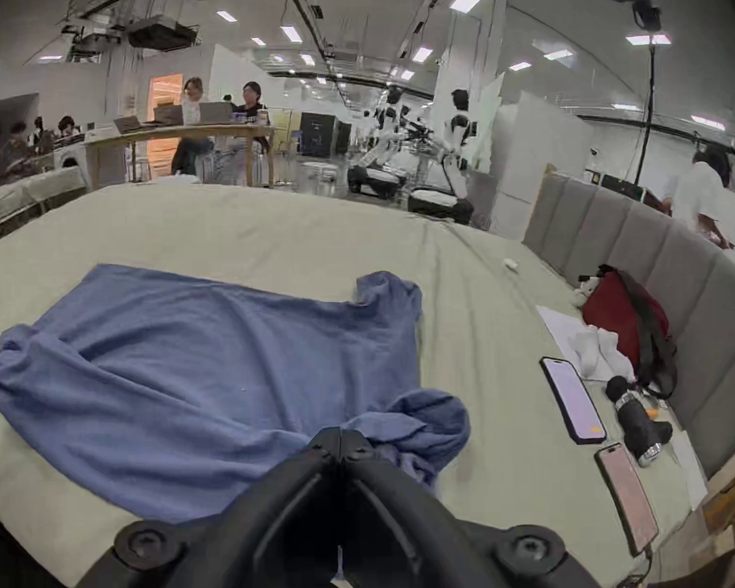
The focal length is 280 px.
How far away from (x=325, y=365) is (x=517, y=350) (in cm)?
30.9

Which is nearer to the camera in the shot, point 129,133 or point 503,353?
point 503,353

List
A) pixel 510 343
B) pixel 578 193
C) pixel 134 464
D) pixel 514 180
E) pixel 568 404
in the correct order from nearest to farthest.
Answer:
pixel 134 464, pixel 568 404, pixel 510 343, pixel 578 193, pixel 514 180

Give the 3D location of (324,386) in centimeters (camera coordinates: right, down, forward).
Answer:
(-4.3, 9.3, 26.4)

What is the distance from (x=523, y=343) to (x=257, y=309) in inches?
16.56

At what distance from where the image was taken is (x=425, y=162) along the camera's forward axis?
3484 millimetres

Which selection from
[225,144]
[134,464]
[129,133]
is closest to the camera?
[134,464]

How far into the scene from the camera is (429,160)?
134.64 inches

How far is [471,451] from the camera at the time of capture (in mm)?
235

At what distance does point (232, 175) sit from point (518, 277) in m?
2.47

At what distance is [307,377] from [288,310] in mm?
111

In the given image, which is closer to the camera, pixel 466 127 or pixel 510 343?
pixel 510 343

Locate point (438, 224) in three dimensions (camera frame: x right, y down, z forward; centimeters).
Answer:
(26.3, -25.5, 97.9)

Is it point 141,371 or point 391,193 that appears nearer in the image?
point 141,371

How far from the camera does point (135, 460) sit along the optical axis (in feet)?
0.45

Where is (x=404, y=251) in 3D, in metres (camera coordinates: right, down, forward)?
(0.089, -0.101, 0.655)

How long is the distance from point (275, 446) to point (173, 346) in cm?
17.4

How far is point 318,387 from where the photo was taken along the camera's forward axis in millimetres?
261

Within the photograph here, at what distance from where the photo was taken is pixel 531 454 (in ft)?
0.78

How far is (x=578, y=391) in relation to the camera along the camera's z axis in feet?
1.10

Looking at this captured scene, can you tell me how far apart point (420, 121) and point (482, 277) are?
94.30 inches

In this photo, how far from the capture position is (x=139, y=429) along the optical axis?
16.2 cm

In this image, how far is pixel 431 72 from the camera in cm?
603.6
